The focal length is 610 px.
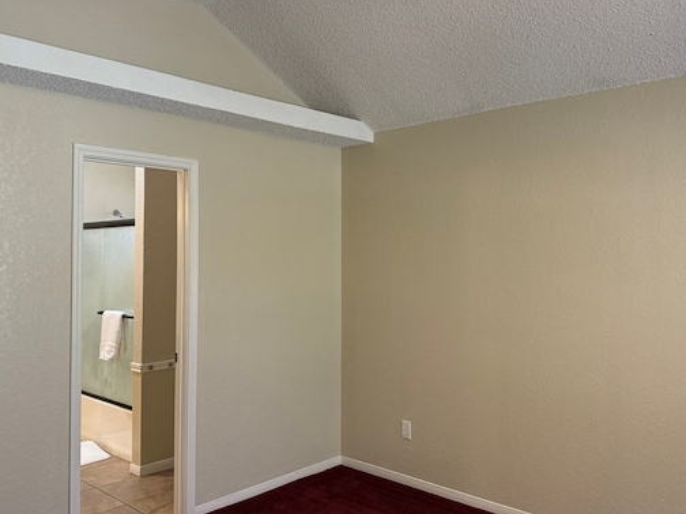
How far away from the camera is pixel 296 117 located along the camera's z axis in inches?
148

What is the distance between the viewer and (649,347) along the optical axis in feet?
10.1

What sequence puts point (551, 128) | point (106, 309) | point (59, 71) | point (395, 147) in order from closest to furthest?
point (59, 71)
point (551, 128)
point (395, 147)
point (106, 309)

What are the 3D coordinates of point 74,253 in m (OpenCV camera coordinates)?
(-1.33, -0.02, 3.06)

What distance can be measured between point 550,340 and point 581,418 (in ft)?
1.42

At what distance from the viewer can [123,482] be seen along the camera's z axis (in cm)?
426

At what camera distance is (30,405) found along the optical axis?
2.94 meters

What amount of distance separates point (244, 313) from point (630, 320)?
2.21 m

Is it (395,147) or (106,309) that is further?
(106,309)

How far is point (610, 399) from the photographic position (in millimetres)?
3219

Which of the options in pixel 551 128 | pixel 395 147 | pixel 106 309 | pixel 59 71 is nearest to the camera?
pixel 59 71

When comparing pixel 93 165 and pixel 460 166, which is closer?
pixel 460 166

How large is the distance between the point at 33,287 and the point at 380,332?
2.21 meters

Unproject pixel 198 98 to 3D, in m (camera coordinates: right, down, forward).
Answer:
(-0.77, -0.85, 3.25)

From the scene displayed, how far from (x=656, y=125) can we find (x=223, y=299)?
8.45 ft

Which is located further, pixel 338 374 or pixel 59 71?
pixel 338 374

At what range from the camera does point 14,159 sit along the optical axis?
2.85m

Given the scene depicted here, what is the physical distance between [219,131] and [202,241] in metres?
0.68

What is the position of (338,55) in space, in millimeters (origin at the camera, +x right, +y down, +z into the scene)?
(-28, -1203, 3609)

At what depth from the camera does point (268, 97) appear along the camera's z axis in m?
3.99

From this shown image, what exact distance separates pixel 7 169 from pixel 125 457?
8.95ft

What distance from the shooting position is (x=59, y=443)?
9.93 ft

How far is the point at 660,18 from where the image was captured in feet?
8.85
